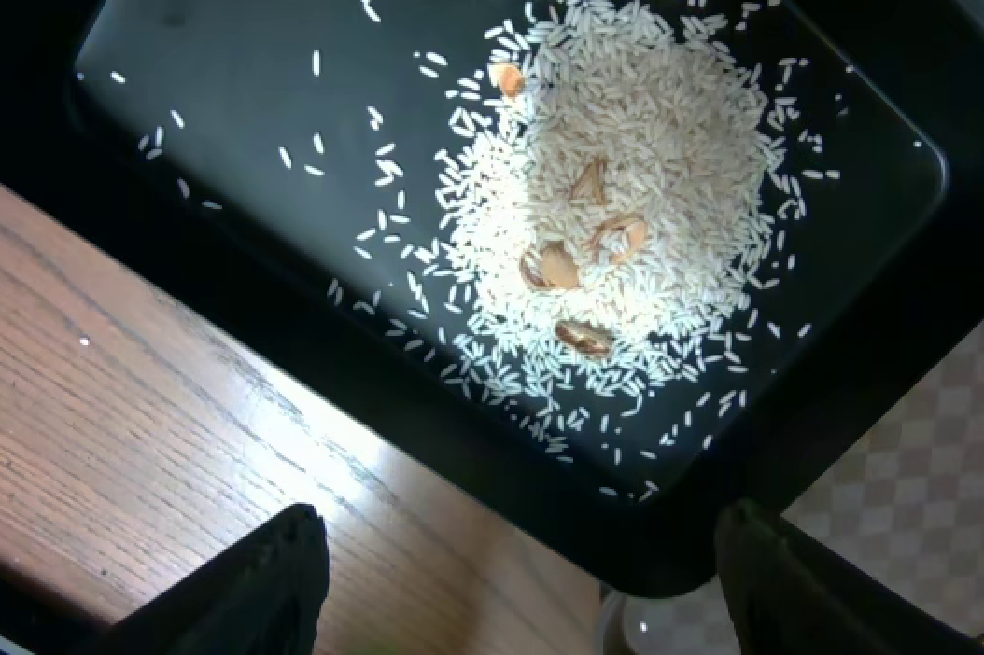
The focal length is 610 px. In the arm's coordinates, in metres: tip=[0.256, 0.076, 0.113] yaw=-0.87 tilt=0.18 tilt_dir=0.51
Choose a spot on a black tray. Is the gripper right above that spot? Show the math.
Black tray: at (955, 213)
Going straight down, the gripper lands at: (503, 320)
Offset right in the picture ≈ 0.149 m
Offset up in the picture ≈ 0.040 m
Picture right, in the arm's axes = (cos(yaw), sin(yaw)) = (cos(-0.87), sin(-0.87)) = (0.645, -0.764)
Picture up, in the arm's axes = (-sin(yaw), cos(yaw)) = (0.764, 0.645)
Move = offset right · picture right + offset up · picture up = 0.149 · (0.645, -0.764) + 0.040 · (0.764, 0.645) = (0.127, -0.088) m
New position = tip + move = (0.256, 0.076) + (0.127, -0.088) = (0.383, -0.012) m
Length of the move = √(0.127² + (-0.088)²) = 0.155 m
Lined up (within 0.02 m)? 0.155 ≥ 0.02, so no
